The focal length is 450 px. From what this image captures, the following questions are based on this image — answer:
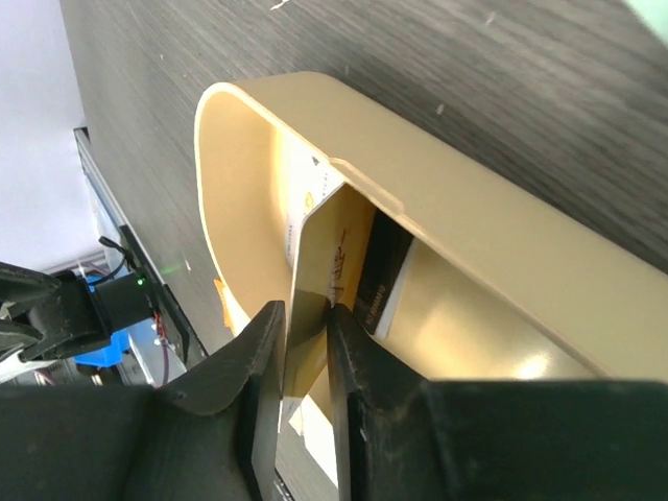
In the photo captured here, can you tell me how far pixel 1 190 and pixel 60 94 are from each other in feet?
0.591

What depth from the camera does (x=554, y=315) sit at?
0.082 m

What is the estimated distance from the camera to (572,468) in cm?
3.1

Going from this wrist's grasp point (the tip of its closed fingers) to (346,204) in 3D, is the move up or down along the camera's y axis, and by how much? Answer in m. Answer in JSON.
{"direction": "up", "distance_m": 0.033}

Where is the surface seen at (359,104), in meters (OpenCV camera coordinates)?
(0.008, -0.044, 0.137)

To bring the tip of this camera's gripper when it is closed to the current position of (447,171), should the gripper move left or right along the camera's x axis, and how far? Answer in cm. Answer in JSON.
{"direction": "right", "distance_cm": 3.8}

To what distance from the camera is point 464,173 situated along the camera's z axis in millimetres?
115

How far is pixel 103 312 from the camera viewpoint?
0.514 meters

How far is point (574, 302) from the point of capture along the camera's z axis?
0.282 ft

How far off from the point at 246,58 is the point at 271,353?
6.28 inches

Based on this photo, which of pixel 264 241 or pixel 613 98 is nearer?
pixel 613 98

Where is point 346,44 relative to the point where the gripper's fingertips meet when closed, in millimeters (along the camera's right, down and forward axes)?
(14, -90, 5)

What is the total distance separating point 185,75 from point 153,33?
0.049m

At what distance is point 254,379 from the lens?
8.1 cm

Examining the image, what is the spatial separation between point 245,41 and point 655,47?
16.4 cm

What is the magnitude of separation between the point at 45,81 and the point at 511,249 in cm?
71.0

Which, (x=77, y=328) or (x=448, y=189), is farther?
(x=77, y=328)

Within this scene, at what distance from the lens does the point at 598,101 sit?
0.099 metres

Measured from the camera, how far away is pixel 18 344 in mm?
237

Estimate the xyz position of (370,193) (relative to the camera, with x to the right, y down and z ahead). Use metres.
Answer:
(0.008, -0.013, 0.102)

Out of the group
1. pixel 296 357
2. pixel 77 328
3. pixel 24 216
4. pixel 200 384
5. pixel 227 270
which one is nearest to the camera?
pixel 200 384

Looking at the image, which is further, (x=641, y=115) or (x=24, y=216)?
(x=24, y=216)

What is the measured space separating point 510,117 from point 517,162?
11 millimetres

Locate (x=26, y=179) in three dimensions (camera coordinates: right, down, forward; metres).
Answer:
(-0.480, -0.112, 0.679)

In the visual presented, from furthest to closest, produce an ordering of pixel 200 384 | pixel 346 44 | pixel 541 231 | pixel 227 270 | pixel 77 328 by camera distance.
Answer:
pixel 77 328
pixel 227 270
pixel 346 44
pixel 541 231
pixel 200 384

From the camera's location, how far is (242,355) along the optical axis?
0.094 metres

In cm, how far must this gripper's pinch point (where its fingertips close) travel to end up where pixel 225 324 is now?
24.5
